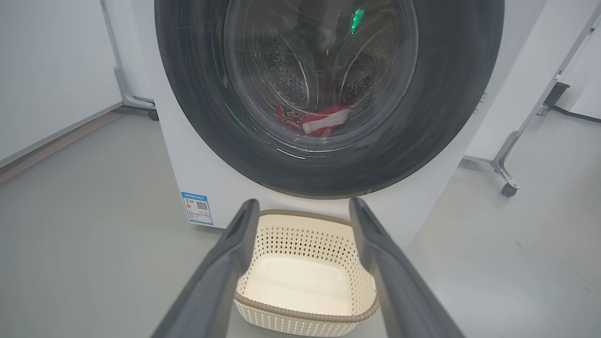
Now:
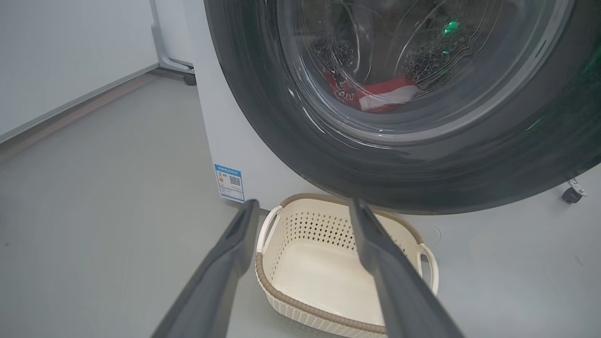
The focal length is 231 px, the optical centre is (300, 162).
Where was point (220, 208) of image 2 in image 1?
[189, 235]
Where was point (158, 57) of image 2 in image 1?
[122, 96]
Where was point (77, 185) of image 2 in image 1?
[45, 226]
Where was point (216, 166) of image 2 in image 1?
[182, 194]
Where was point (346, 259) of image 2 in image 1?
[313, 267]
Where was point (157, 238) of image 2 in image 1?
[130, 270]
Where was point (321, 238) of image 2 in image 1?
[288, 251]
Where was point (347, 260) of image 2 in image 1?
[313, 267]
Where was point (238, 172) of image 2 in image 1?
[204, 197]
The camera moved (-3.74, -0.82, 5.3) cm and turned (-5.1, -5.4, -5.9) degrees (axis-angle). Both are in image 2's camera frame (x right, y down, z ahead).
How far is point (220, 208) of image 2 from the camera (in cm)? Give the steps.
Match in image 1: (189, 235)
Lens distortion: small
With the camera's turn undone = (189, 235) rotated by (5.1, 5.4, 5.9) degrees = (211, 201)
Disparity in x = 211 − 220 = -9 px, too small to triangulate
Estimated depth ≈ 49.9 cm
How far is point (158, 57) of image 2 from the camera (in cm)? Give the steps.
Match in image 1: (122, 96)
Lens distortion: too large to triangulate
Estimated depth ≈ 83.8 cm
